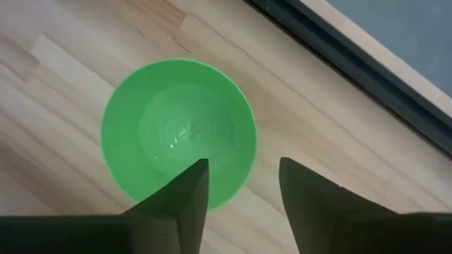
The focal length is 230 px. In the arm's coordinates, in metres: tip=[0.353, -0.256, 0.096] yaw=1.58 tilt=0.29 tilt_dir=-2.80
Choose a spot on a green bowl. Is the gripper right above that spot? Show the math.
Green bowl: pixel (178, 120)
Spot straight below the gripper: (246, 142)
Error right in the image ≈ -0.062 m
Error up in the image ≈ 0.018 m
Image right, in the arm's axes = (cos(yaw), sin(yaw)) = (cos(1.58), sin(1.58)) = (-0.009, 1.000)
Image up, in the arm's axes = (-sin(yaw), cos(yaw)) = (-1.000, -0.009)
Move = error right × image right + error up × image up = -0.062 × (-0.009, 1.000) + 0.018 × (-1.000, -0.009) = (-0.017, -0.062) m
Target = tip + move = (0.353, -0.256) + (-0.017, -0.062) = (0.336, -0.318) m
Distance to move = √((-0.017)² + (-0.062)²) = 0.064 m
Lined up (within 0.02 m)? 0.064 ≥ 0.02, so no
